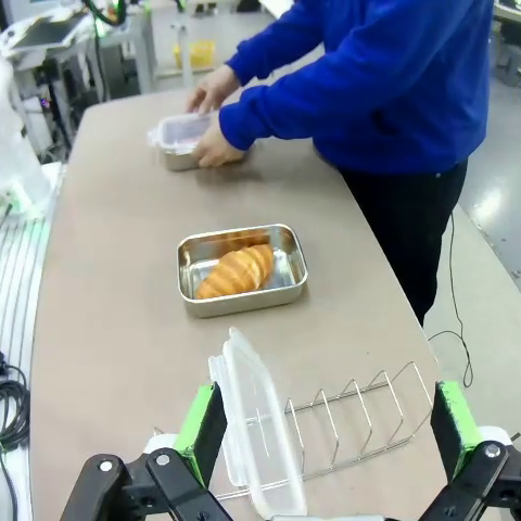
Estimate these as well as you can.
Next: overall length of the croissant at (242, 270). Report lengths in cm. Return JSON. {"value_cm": 10.5}
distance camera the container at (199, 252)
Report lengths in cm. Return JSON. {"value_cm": 61.0}
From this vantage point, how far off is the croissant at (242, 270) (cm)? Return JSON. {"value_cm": 57.3}
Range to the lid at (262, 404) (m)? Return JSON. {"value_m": 0.484}
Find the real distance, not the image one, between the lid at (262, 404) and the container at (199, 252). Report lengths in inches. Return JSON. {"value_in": 10.3}
